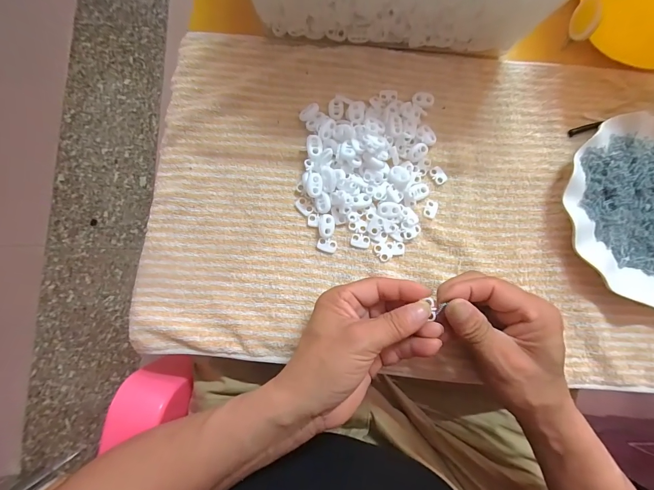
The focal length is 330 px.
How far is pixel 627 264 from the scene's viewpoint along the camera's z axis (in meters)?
0.314

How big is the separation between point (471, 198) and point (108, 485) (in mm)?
378

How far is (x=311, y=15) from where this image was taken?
11.73 inches

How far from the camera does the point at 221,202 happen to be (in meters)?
0.320

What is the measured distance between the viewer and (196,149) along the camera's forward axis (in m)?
0.327

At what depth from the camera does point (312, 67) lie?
33.5 centimetres

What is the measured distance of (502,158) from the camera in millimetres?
333

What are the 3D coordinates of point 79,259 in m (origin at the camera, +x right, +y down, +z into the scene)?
(-0.602, 0.035, 0.799)

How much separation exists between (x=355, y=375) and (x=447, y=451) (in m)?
0.210

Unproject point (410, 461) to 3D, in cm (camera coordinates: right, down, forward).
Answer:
(8.2, 21.5, 32.6)

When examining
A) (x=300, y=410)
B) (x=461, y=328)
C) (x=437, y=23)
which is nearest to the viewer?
(x=300, y=410)

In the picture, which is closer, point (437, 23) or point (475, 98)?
point (437, 23)

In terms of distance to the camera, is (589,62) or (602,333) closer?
(602,333)

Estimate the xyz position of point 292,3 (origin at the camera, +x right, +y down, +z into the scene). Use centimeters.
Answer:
(-3.0, -20.9, 28.5)

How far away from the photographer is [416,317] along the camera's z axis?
0.249 metres

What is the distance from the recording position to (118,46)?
0.893 metres

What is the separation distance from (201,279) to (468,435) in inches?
12.61

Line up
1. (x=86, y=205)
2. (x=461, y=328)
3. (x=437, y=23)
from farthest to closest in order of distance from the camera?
(x=86, y=205) > (x=437, y=23) > (x=461, y=328)

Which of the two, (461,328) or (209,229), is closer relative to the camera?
(461,328)

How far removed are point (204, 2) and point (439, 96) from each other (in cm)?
27.4

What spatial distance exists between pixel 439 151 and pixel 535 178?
10.0cm

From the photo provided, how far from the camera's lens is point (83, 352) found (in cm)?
77.0

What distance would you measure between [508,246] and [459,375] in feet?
0.434
